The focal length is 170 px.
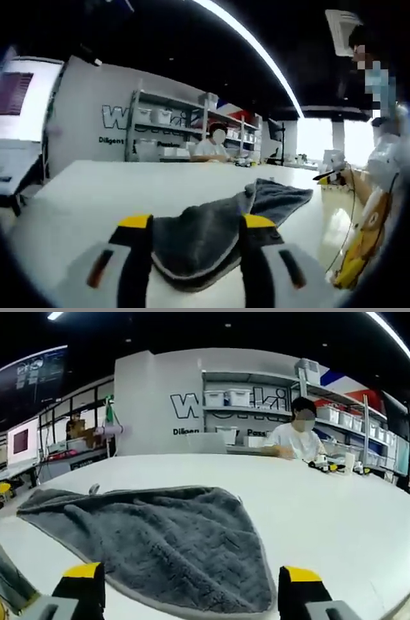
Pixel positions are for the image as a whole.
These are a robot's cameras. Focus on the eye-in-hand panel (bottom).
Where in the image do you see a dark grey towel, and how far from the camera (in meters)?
[167,541], 0.226 meters

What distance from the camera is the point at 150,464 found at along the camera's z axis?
2.931 ft

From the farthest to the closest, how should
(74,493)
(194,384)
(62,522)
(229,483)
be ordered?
(194,384) > (229,483) > (74,493) > (62,522)

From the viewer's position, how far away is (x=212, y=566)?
0.182 m

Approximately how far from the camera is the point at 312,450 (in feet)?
4.045

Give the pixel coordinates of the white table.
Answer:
[349, 514]

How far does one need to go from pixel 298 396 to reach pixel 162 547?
319.4cm

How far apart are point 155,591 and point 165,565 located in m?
0.038

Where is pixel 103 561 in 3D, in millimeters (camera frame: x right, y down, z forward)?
(-138, 126, 166)

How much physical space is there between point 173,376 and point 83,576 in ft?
10.260

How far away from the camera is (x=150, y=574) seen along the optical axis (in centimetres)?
16.1

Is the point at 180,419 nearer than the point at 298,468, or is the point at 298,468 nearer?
the point at 298,468

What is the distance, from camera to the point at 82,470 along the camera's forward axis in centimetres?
83.5

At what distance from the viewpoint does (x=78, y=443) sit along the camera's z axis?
7.602 feet

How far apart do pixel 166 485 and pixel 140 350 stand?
316.1 cm

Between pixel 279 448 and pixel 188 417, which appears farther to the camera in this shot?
pixel 188 417

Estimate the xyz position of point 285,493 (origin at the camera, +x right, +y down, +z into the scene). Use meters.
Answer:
(0.252, 0.077, 0.468)

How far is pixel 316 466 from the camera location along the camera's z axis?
84.4 cm

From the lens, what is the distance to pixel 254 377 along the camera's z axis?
220.6 centimetres
